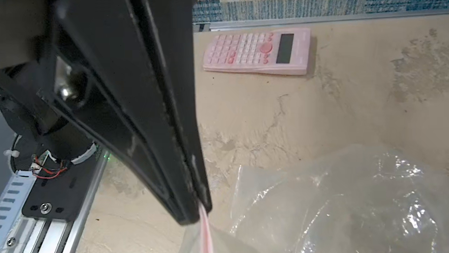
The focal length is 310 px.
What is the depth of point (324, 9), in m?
0.567
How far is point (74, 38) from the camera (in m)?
0.090
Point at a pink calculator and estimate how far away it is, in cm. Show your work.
Position in the image: (274, 51)
Opposite edges: (205, 51), (308, 51)
Apparent span = 308 - 205 = 103 px
Physical span: about 15.4 cm
Depth = focal length * physical span / apparent span = 310 * 15.4 / 103 = 46.3 cm
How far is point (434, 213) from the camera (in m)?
0.305
